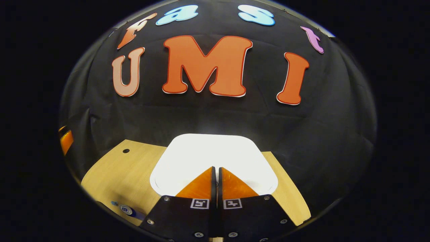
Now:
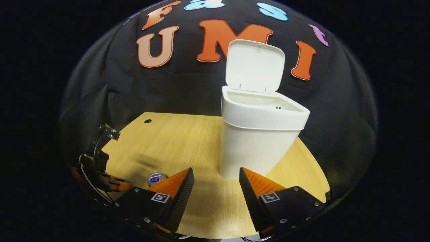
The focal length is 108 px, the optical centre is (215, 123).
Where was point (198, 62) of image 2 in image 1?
[164, 94]
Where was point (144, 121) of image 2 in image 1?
[123, 151]
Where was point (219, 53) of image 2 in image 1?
[185, 82]
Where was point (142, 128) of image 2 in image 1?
[120, 157]
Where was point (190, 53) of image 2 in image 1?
[158, 81]
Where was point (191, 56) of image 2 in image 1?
[157, 86]
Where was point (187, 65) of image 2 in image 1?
[156, 96]
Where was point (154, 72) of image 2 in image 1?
[126, 101]
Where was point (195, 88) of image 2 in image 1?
[165, 122]
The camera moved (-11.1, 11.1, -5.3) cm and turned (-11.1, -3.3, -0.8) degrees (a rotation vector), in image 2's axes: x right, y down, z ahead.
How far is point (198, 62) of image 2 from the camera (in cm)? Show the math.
Same point in image 1: (164, 94)
Lens distortion: too large to triangulate
Depth ~ 44.5 cm
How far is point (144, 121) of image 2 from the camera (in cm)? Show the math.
Same point in image 1: (123, 151)
Lens distortion: too large to triangulate
Depth ~ 61.6 cm
